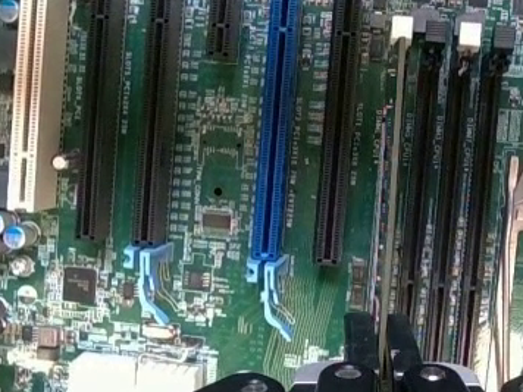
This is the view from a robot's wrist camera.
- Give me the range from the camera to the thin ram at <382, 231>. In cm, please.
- 19.2 centimeters
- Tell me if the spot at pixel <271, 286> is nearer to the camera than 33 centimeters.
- Yes
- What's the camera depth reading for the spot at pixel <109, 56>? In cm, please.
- 19.8 centimeters
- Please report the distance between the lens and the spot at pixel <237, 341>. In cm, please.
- 20.6 centimeters
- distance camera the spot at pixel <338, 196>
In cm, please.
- 18.6 centimeters
